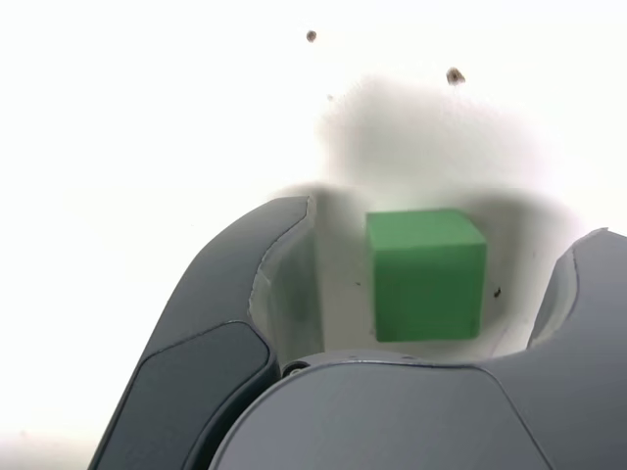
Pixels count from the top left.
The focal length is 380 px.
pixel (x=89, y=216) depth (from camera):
7.1 in
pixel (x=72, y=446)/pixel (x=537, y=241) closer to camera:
pixel (x=537, y=241)
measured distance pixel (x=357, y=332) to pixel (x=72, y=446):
7.8 in
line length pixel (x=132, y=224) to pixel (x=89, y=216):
0.8 in
